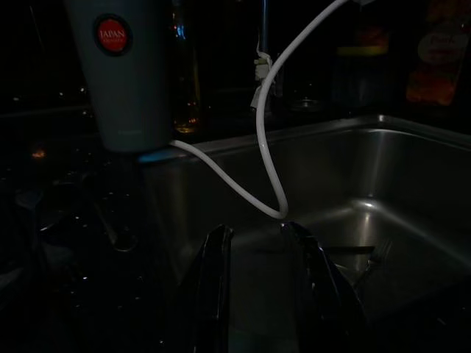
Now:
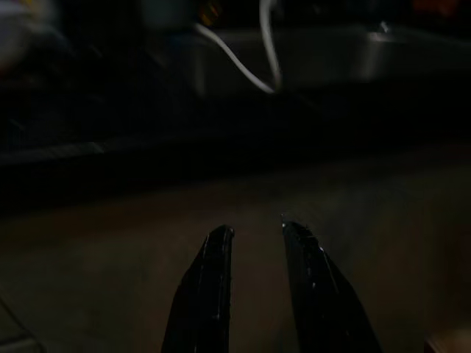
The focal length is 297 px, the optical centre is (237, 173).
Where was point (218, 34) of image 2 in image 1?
[201, 147]
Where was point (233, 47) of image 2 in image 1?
[219, 161]
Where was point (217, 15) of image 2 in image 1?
[197, 125]
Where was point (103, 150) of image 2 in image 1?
out of view
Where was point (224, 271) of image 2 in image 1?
on the gripper
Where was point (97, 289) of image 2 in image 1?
out of view
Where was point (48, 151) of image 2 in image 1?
out of view
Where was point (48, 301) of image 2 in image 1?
out of view
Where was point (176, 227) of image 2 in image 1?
out of view
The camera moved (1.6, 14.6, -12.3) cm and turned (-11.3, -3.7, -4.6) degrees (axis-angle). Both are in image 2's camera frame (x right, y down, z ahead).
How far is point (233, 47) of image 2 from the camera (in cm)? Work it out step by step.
In image 1: (219, 161)
Lens distortion: small
Corrected for the turn = (219, 161) rotated by (11.3, 3.7, 4.6) degrees = (241, 101)
Disparity in y = 101 - 47 = 54 px
Pixels from centre = 101 - 173 = -72 px
Depth = (focal length × move down - pixels from centre × move ahead) / disparity = (297 × 14.6 - (-72) × (-12.3)) / 54 = (4336.2 - 885.6) / 54 = 3450.6 / 54 = 63.9 cm
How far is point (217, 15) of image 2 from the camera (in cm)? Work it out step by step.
In image 1: (197, 125)
Lens distortion: small
Corrected for the turn = (197, 125) rotated by (11.3, 3.7, 4.6) degrees = (221, 60)
Disparity in y = 60 - 15 = 45 px
Pixels from centre = 60 - 173 = -113 px
Depth = (focal length × move down - pixels from centre × move ahead) / disparity = (297 × 14.6 - (-113) × (-12.3)) / 45 = (4336.2 - 1389.9) / 45 = 2946.3 / 45 = 65.5 cm
